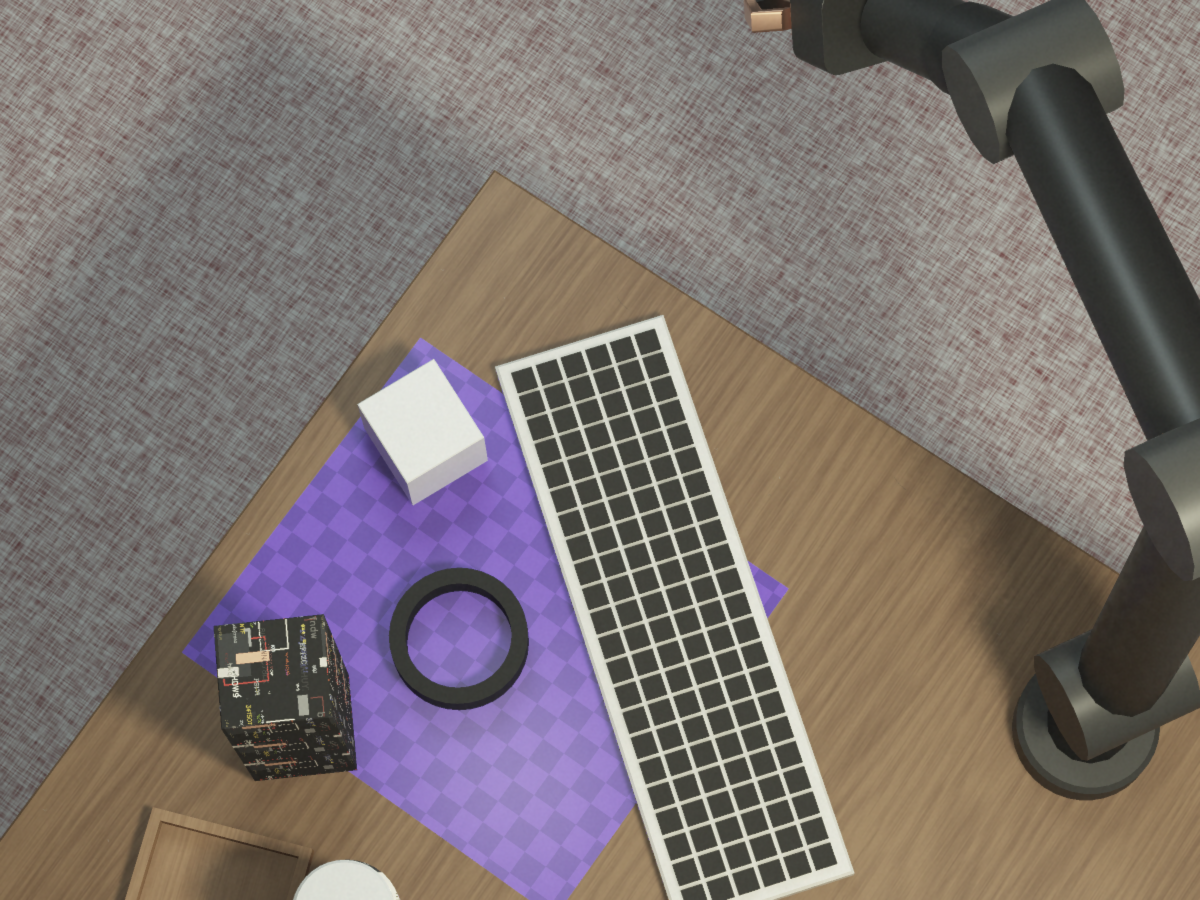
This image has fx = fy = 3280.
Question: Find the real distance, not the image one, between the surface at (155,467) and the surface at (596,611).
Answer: About 0.82 m.

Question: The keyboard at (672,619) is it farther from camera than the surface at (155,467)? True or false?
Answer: False.

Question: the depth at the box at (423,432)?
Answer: Looks like 2.34 m.

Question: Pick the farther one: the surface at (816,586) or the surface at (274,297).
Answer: The surface at (274,297).

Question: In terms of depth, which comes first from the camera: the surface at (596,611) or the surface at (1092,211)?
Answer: Closer: the surface at (1092,211)

